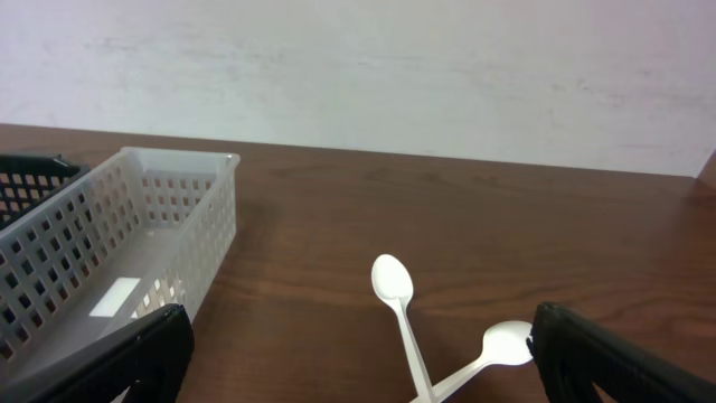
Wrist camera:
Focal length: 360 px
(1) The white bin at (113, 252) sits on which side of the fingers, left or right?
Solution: left
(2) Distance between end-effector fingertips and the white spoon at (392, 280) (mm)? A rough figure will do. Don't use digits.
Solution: two hundred sixty-five millimetres
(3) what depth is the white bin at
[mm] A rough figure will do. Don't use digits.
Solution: three hundred fifty-one millimetres
